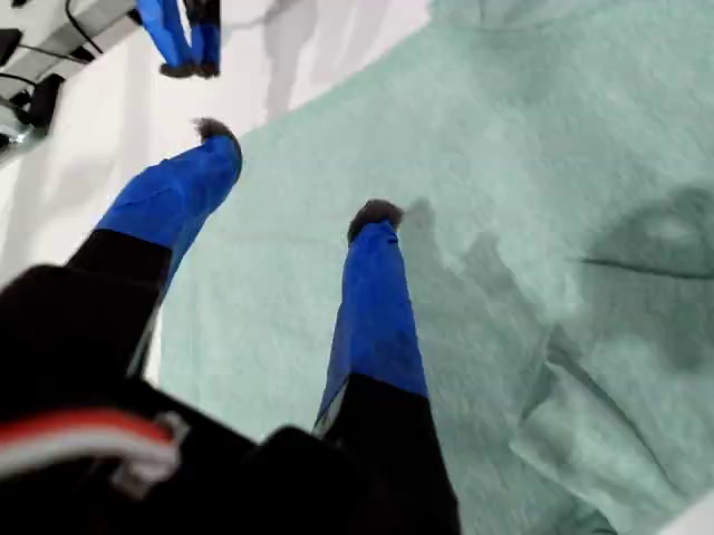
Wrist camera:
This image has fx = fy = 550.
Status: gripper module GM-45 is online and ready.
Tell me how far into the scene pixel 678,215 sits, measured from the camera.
26.1 centimetres
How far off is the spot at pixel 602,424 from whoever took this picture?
24.7 centimetres
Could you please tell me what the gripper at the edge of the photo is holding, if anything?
Nothing, it looks empty.
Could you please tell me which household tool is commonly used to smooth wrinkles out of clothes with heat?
An iron.
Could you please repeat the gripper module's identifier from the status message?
GM-45
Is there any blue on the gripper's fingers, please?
Yes, there is.
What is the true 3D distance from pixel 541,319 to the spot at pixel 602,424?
5.6 centimetres
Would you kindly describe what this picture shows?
A black gripper with blue, dark-tipped fingers is held open above a pale green piece of fabric on a white surface, with part of another similar gripper at the top left.
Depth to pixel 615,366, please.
25.5 centimetres
